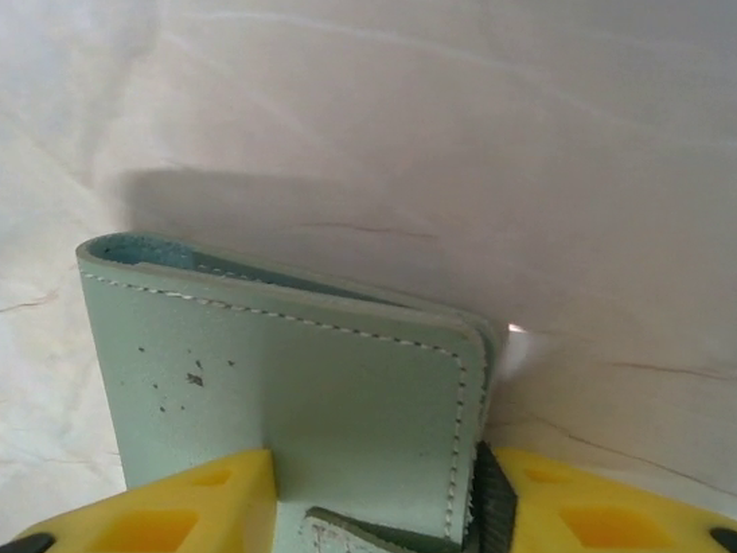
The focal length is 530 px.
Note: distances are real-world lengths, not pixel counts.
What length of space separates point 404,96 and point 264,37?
23 millimetres

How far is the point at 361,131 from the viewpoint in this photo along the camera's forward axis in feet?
0.255

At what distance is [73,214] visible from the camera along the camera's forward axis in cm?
11.0

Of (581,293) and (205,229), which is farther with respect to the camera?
(205,229)

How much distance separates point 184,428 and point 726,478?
9.0 cm

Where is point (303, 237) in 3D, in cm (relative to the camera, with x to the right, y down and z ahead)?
(-1.1, -0.7, 9.0)

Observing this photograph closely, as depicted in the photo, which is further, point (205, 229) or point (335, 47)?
point (205, 229)

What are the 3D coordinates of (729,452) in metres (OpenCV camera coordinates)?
(0.054, 0.027, 0.079)

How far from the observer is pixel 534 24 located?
0.063m

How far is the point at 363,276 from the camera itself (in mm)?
89

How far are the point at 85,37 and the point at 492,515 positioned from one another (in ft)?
0.336

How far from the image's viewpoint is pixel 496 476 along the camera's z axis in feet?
0.257

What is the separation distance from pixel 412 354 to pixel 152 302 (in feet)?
0.143

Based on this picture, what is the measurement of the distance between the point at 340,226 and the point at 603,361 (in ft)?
0.150

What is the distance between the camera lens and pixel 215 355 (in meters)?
0.084

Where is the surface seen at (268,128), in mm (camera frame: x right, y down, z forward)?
(-16, -23, 83)

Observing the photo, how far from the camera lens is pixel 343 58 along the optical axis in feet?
0.243

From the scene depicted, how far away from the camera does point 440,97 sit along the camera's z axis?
0.234 ft

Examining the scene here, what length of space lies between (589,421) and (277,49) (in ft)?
0.248

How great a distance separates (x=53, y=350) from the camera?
13.6 centimetres
